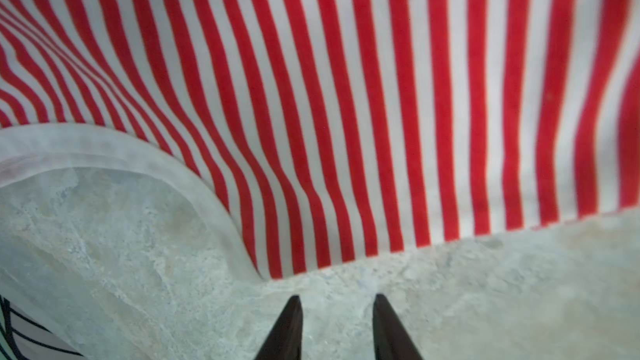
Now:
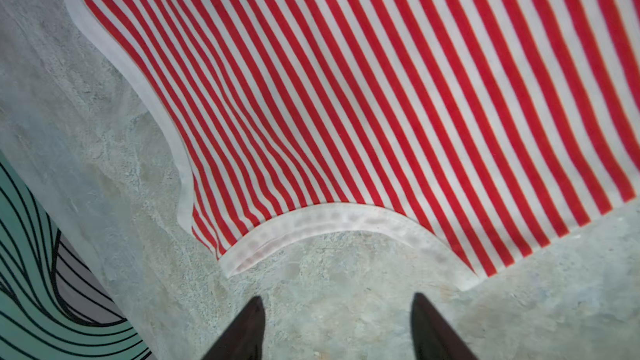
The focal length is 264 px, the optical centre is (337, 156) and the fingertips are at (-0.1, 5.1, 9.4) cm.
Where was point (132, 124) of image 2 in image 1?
[60, 197]
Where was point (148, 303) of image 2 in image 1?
out of view
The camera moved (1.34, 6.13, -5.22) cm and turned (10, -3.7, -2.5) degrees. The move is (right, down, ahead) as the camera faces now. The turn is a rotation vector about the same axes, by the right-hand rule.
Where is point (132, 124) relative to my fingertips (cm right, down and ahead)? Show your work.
Match in image 1: (60, 197)
Lens distortion: small
Corrected for the turn = (60, 197) rotated by (-10, 3.7, 2.5) degrees = (82, 230)
Parallax in y = 230 - 124 = 106 px
Pixels from centre = 230 - 156 = 74 px
Depth = (focal length * move down - pixels from centre * move ahead) / parallax = (264 * 6.13 - 74 * (-5.22)) / 106 = (1618.32 - (-386.28)) / 106 = 2004.6 / 106 = 18.9 cm
Right of the camera = (x - centre x) * depth / focal length = (132 - 337) * 18.9 / 264 = -14.7 cm
Down from the camera = (y - centre y) * depth / focal length = (124 - 156) * 18.9 / 264 = -2.3 cm
Offset = (right, down, depth) - fingertips = (-14.7, -2.3, 18.9) - (-0.1, 5.1, 9.4) = (-14.6, -7.4, 9.5) cm
Between the fingers? no
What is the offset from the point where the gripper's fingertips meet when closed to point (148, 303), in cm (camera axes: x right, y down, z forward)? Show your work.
Match in image 1: out of view, so can't triangulate
Estimated depth ≈ 25.2 cm
Right of the camera ≈ -18.1 cm
Down from the camera ≈ 13.1 cm
Offset = (right, down, depth) - fingertips = (-18.1, 13.1, 25.2) - (-0.1, 5.1, 9.4) = (-18.0, 8.0, 15.8) cm
Between the fingers? no
